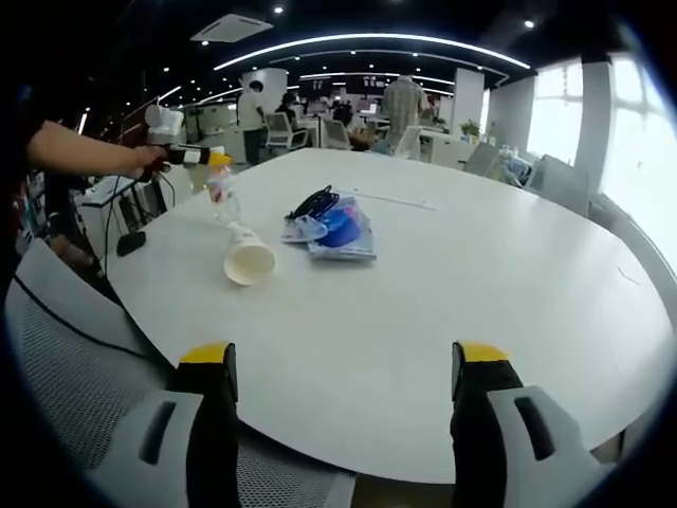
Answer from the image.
How far off is the white round table at <476, 275> from the tipped paper cup at <249, 259>, in cm? 37.0
In this image, which is closer: pixel <281, 148> or pixel <504, 372>? pixel <504, 372>
is the camera less than 20cm away from the tipped paper cup at <249, 259> Nope
